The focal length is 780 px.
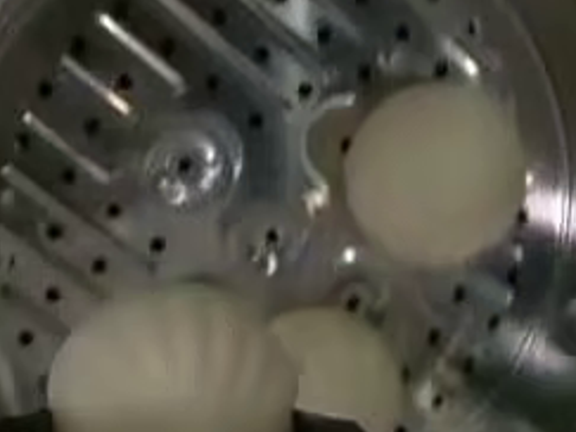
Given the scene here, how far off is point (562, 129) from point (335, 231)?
0.339ft

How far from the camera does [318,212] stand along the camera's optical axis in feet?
1.181

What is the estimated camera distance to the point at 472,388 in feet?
1.266

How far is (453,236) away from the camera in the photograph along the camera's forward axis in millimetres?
330

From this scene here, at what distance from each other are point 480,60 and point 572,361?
13.5cm

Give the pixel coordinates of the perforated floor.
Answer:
(129, 67)

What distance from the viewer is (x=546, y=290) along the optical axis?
0.376 meters

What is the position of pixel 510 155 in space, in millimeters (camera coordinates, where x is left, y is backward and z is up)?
(-87, -336, 24)

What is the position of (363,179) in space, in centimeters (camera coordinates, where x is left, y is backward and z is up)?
(-3.0, -33.8, 1.5)

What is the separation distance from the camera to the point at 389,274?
37.3 cm

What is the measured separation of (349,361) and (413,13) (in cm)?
15.0

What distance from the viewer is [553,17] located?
0.329 m

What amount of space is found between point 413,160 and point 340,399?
4.06 inches

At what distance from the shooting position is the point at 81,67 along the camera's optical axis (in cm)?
31.5

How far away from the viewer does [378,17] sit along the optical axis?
34.7 centimetres
